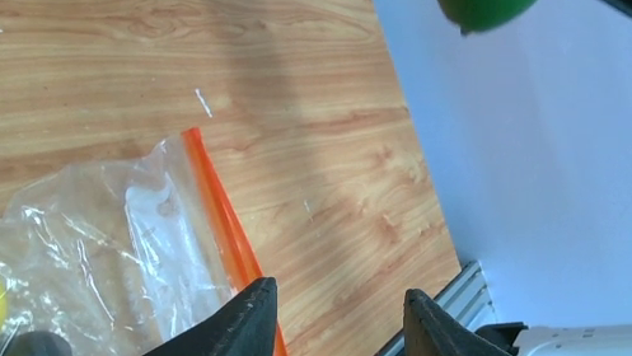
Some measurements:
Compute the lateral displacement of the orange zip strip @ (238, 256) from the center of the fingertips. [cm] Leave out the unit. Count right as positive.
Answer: -6.5
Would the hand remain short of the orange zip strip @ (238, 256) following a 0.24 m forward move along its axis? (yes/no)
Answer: no
